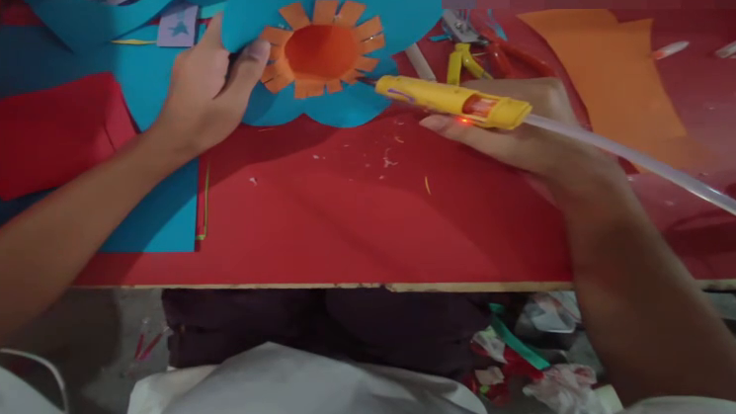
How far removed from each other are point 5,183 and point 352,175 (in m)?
0.312

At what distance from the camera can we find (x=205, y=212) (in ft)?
0.852

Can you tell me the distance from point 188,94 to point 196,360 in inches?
16.05

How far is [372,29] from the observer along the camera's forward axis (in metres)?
0.205

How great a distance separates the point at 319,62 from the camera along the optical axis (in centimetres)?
25.3

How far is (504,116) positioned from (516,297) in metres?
0.689

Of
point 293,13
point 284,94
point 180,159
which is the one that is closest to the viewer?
point 293,13

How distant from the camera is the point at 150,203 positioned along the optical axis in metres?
0.244

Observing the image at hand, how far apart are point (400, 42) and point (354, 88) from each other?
5.6 centimetres

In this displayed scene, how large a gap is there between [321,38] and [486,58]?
0.177 metres

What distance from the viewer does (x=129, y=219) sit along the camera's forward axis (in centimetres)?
23.9

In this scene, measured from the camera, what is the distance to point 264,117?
0.260 meters

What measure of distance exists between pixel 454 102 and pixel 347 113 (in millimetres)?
99

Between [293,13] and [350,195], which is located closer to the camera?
[293,13]

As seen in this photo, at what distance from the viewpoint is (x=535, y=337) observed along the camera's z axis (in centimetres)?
80.7

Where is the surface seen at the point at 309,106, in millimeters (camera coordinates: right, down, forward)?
(-51, -119, 265)

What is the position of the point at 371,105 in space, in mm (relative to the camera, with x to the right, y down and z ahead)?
(4, -122, 281)

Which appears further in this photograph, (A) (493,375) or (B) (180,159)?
(A) (493,375)

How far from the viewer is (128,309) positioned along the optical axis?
87.2 centimetres

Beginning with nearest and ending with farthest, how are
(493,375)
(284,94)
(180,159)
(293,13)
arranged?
(293,13) < (180,159) < (284,94) < (493,375)

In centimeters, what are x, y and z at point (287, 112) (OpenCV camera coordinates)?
(-7.1, -11.2, 26.3)

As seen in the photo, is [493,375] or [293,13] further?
[493,375]

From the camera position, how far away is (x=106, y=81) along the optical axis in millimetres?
235
